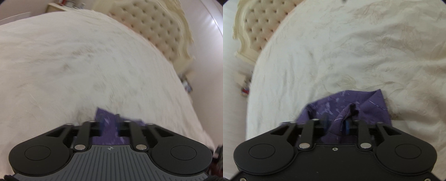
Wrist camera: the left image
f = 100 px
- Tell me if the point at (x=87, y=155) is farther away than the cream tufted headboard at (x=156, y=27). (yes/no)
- No
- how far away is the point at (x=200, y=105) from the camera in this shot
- 152.1 centimeters
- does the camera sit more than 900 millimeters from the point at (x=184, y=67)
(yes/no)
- Yes
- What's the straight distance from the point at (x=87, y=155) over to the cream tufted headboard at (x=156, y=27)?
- 158.2 centimeters
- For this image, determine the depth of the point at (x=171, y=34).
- 113.9 centimeters
